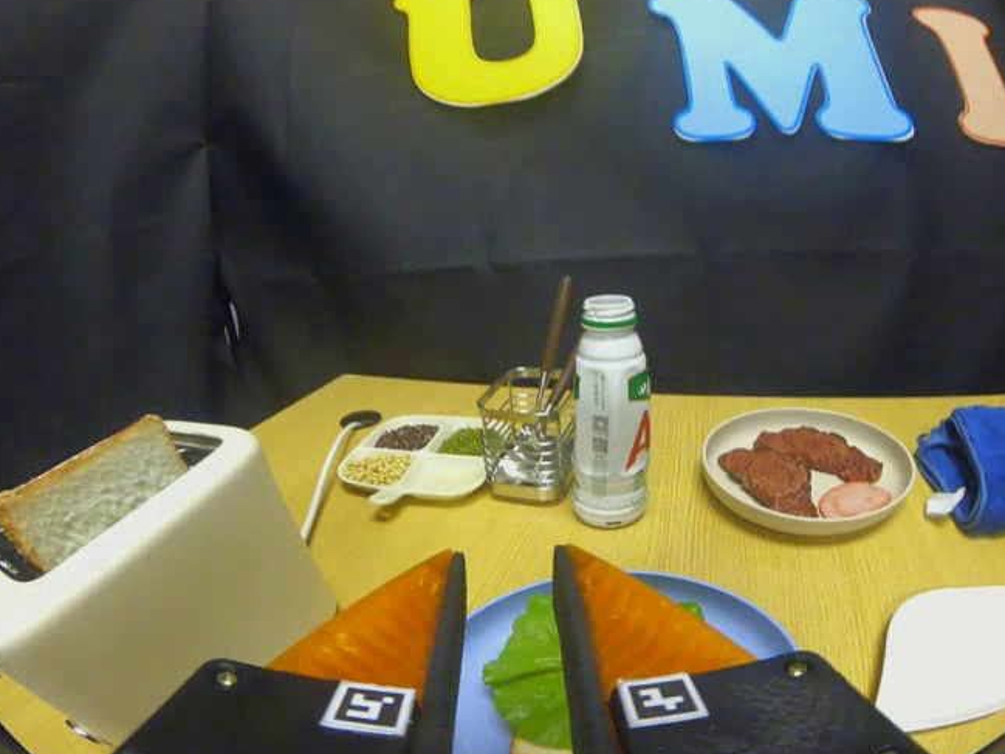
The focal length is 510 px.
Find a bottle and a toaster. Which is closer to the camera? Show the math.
Bottle: at (609, 411), depth ≈ 34.8 cm
Toaster: at (144, 584), depth ≈ 14.1 cm
Comparison: 14.1 < 34.8
Closer: toaster
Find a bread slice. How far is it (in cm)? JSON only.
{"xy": [87, 493], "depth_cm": 15.4}
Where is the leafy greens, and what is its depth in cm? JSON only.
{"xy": [527, 685], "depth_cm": 20.9}
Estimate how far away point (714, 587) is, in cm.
25.4
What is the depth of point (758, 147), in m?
0.567
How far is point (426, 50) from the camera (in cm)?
66.0
